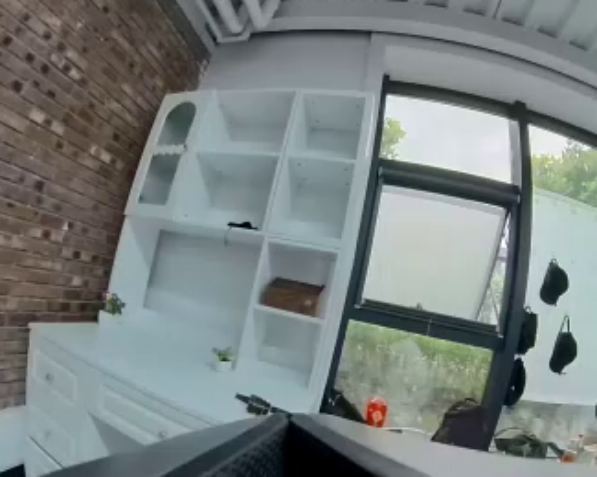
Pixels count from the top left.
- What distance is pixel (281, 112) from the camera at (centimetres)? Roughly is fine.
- approx. 125 cm
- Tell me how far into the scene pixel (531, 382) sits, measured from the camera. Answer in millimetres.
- approx. 1173 mm
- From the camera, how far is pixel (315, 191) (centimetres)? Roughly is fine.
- approx. 125 cm
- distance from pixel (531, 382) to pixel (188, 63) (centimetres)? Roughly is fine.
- approx. 274 cm
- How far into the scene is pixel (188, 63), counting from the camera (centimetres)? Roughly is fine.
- approx. 153 cm
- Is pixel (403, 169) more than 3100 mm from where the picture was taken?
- no
